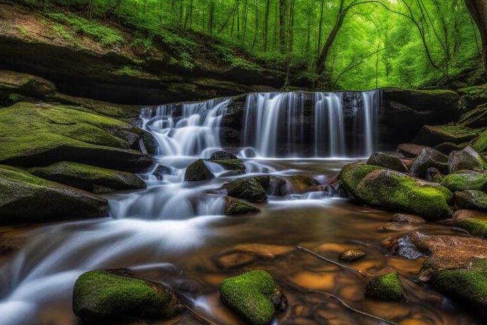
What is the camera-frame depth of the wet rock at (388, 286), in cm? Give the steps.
Opposite edges: (364, 291), (405, 291)
Physical size across the line of sight: about 31.5 cm
Apparent size = 405 - 364 = 41 px
Focal length: about 270 px
Depth = focal length * physical size / apparent size = 270 * 31.5 / 41 = 207.4 cm
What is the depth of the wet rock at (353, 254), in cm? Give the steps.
Opposite edges: (338, 259), (363, 251)
Physical size across the line of sight: about 27.2 cm
Apparent size = sqrt((363 - 338)^2 + (259 - 251)^2) = 26 px
Depth = focal length * physical size / apparent size = 270 * 27.2 / 26 = 282.5 cm
